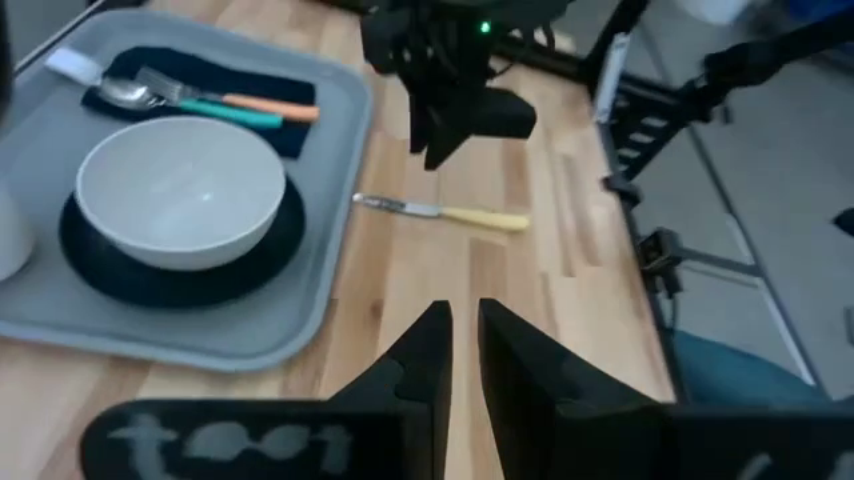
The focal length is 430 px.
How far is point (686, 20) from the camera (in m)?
4.076
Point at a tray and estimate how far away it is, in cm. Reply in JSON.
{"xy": [242, 335], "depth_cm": 36.9}
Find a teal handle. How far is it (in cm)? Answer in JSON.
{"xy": [254, 119], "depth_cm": 50.6}
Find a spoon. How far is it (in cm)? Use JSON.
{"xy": [123, 92], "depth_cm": 47.3}
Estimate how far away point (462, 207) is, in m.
0.541
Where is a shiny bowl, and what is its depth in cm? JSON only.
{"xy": [179, 192], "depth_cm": 39.9}
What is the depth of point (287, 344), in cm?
35.9
